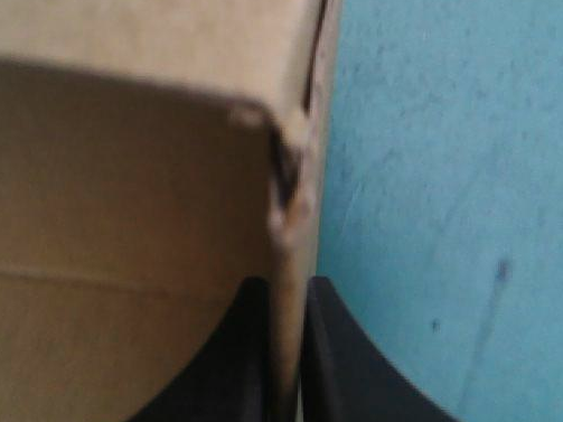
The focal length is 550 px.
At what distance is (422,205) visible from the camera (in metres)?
0.248

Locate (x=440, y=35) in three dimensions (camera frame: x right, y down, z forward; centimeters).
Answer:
(7.2, -8.0, 24.7)

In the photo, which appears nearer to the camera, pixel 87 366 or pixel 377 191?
pixel 87 366

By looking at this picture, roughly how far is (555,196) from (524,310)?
0.051 metres

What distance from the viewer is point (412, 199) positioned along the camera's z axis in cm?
24.8

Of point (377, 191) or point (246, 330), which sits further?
point (377, 191)

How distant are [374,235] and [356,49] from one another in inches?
3.36

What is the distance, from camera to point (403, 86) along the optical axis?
0.248m

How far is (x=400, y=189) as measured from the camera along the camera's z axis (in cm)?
24.9

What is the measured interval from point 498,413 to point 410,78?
0.493ft

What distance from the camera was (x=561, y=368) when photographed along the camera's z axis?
24.3 centimetres

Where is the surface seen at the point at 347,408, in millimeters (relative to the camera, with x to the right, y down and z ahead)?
(9, 25, 74)

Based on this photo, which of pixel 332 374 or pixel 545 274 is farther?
pixel 545 274

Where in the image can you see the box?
(90,155)

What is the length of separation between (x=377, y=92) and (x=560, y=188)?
89 millimetres

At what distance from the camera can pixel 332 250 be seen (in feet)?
0.823

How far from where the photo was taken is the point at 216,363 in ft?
0.282

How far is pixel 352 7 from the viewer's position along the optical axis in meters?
0.250
